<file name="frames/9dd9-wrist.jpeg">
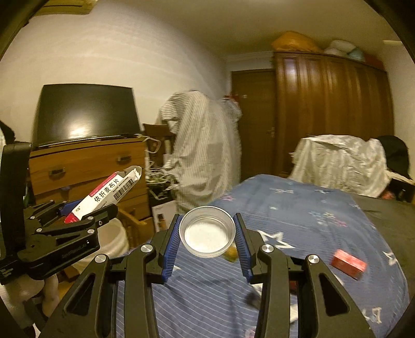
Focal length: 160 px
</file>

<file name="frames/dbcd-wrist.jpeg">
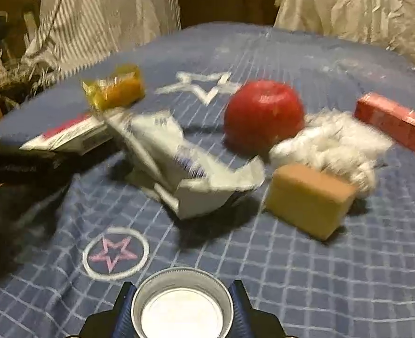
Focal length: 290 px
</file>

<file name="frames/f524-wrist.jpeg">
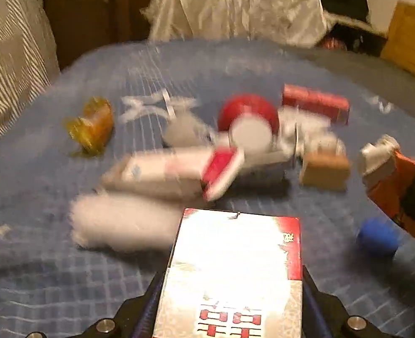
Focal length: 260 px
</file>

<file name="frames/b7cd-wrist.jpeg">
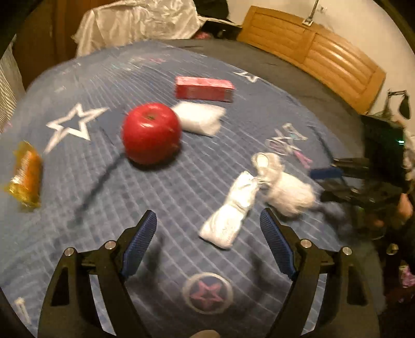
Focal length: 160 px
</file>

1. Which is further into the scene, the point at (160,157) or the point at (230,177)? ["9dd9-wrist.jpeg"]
point at (230,177)
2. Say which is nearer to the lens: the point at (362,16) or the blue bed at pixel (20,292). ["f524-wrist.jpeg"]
blue bed at pixel (20,292)
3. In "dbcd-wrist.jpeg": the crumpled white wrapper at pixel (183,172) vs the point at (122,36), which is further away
point at (122,36)
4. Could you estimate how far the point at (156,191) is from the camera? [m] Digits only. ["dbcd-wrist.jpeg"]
0.20
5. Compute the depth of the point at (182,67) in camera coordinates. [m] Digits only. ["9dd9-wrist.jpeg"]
1.62
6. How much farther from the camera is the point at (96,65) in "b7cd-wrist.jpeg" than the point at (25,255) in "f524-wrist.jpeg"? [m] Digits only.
0.24
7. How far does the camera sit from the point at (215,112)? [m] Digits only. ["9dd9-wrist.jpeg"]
1.77
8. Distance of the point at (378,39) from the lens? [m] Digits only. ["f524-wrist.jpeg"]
1.35
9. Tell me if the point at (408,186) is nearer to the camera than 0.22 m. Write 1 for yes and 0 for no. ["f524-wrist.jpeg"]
1
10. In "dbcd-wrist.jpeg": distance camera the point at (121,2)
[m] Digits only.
1.36
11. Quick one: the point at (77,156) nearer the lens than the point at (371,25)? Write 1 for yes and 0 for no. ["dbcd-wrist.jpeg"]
1
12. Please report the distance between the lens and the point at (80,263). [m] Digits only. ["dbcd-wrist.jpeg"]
0.16
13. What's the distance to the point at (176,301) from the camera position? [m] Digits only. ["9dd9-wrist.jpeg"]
0.25
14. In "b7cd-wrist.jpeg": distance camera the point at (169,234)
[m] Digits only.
0.14
